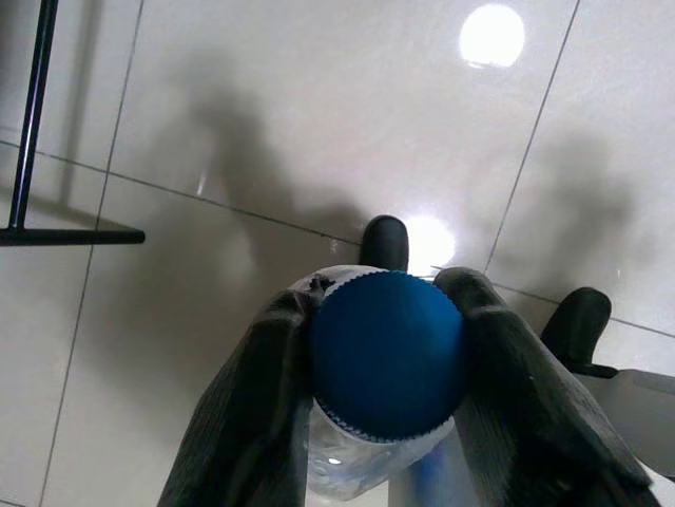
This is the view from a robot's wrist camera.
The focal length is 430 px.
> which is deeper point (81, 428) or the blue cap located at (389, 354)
Point (81, 428)
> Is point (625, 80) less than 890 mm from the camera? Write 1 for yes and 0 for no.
1
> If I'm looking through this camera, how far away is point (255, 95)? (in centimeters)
57.1 cm
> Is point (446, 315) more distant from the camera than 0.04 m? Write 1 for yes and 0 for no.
1
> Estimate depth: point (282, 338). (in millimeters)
72 mm
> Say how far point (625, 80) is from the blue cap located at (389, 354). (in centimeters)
65.6 cm
